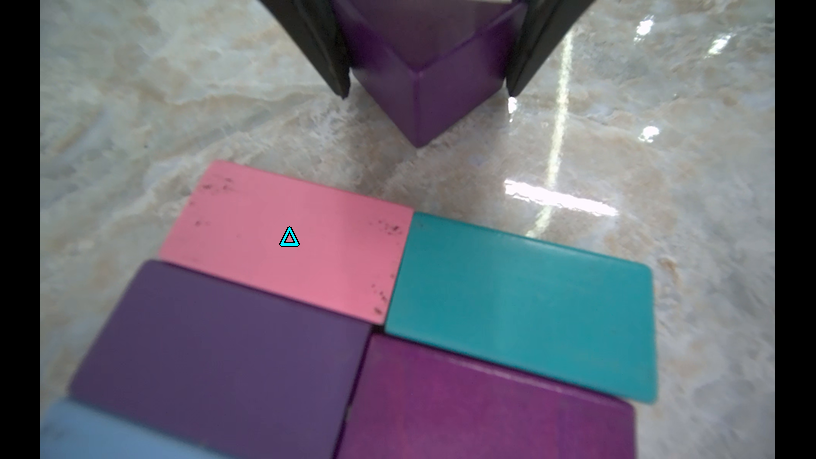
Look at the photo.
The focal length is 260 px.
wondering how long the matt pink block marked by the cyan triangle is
0.062 m
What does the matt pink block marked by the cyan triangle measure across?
0.029 m
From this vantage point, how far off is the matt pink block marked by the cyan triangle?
0.068 m
